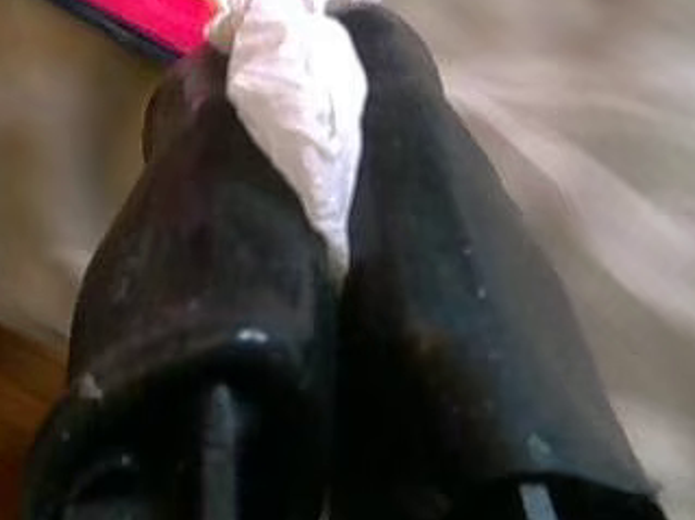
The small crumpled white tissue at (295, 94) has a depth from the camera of 64 millimetres.
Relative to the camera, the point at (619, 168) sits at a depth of 172 millimetres.
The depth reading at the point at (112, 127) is 180 millimetres.
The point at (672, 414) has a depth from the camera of 173 millimetres.
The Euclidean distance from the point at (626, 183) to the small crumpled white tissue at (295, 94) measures 122 millimetres.
